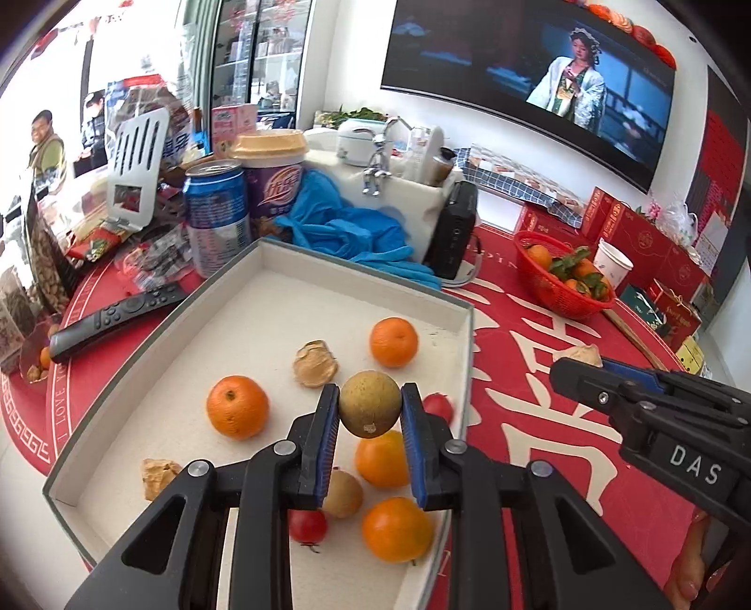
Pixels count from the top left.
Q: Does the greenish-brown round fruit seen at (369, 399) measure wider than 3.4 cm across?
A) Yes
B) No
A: B) No
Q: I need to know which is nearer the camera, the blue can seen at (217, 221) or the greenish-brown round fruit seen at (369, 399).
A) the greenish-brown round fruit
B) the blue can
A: A) the greenish-brown round fruit
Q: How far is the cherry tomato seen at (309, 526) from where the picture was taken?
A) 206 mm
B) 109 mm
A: B) 109 mm
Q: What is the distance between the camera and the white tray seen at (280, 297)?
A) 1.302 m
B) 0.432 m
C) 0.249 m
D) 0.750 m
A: C) 0.249 m
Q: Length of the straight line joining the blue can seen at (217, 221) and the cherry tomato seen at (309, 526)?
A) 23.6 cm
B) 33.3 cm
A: A) 23.6 cm
